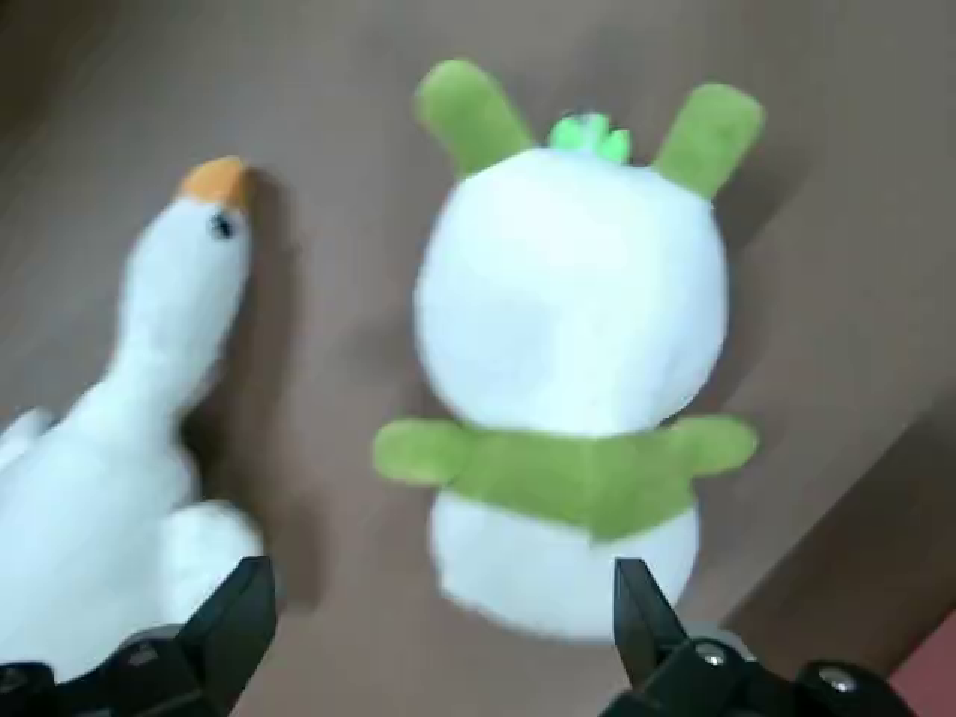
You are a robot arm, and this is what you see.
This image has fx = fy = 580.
Give me the side offset to the white goose doll seen at x=129, y=418, measured from the fingertips.
(1) 5.5 inches to the right
(2) 5.5 inches to the left
2
How far up or down in the gripper frame must the TCP shift to be aligned with the white goose doll seen at x=129, y=418?
(1) 0.8 inches down
(2) 0.8 inches up
2
Tell me whether the jaws would still fall short of the white goose doll seen at x=129, y=418 once pushed 5 inches along their axis.
(1) Yes
(2) No
2
